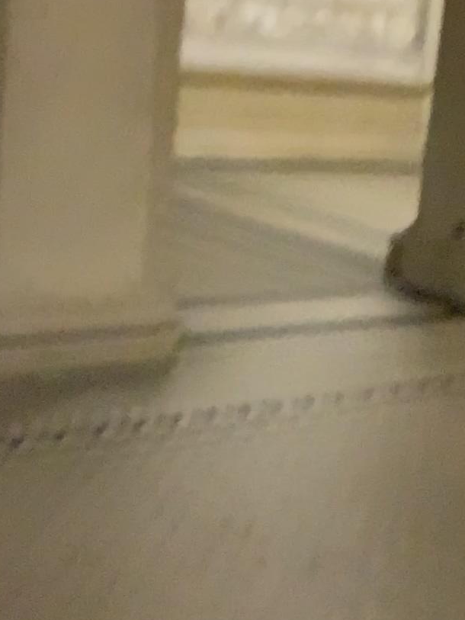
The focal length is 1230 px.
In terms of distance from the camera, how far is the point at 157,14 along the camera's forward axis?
392 cm

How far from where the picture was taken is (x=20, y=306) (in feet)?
12.6

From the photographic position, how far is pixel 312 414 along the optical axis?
3.81m

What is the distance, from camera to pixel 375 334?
4.82 m

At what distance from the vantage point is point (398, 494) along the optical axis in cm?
320

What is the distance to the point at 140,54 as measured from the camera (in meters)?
3.91

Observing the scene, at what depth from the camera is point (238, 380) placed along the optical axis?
4.10 metres

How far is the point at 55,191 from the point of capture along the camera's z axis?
3.84 metres

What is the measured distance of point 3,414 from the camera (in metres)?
3.57

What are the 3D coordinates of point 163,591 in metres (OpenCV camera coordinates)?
(-0.14, 0.58, 2.56)
